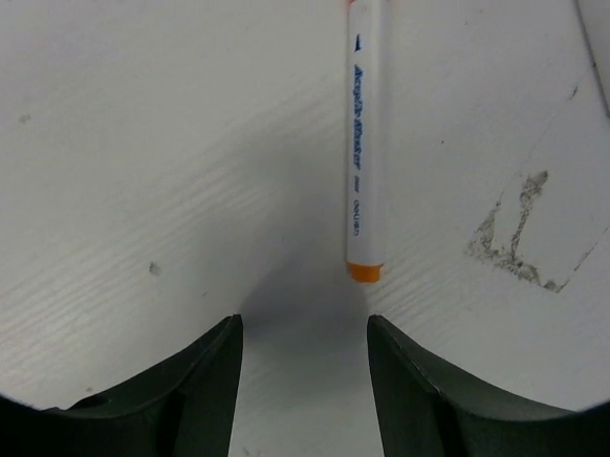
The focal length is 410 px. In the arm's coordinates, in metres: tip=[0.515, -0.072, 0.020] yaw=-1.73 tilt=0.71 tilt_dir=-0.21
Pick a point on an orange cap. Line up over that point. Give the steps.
Orange cap: pixel (361, 273)
Spot straight below the gripper: (303, 301)
Gap right in the picture: about 0.020 m
Gap up in the picture: about 0.012 m
Picture right, in the arm's axes = (cos(yaw), sin(yaw)) = (cos(-1.73), sin(-1.73)) = (-0.159, -0.987)
Picture up, in the arm's axes = (-sin(yaw), cos(yaw)) = (0.987, -0.159)
Move = gap right * picture right + gap up * picture up = 0.020 * (-0.159, -0.987) + 0.012 * (0.987, -0.159) = (0.009, -0.022) m
Target = tip + move = (0.515, -0.072) + (0.009, -0.022) = (0.524, -0.094) m
Length of the move = sqrt(0.009^2 + (-0.022)^2) = 0.024 m
Lined up to begin with (within 0.02 m)? 0.024 >= 0.02, so no
